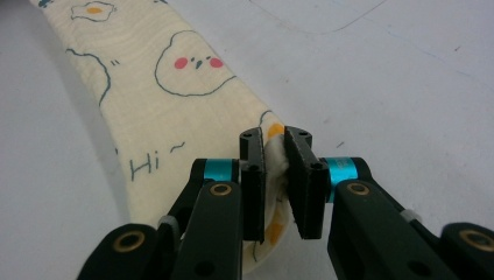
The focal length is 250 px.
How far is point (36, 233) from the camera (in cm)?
13.0
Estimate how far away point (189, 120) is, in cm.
12.9
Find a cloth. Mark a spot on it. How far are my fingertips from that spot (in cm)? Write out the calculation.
Where the fingertips would meet: pixel (266, 154), depth: about 11.2 cm
Cloth: pixel (178, 106), depth: about 13.8 cm
Ahead = object depth - fingertip depth = 13.8 - 11.2 = 2.6 cm
Right of the fingertips: about -4.6 cm
Down from the fingertips: about -2.5 cm
Distance = sqrt(ahead^2 + right^2 + down^2) = sqrt(2.6^2 + (-4.6)^2 + (-2.5)^2) = 5.8 cm
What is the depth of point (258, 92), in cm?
14.7
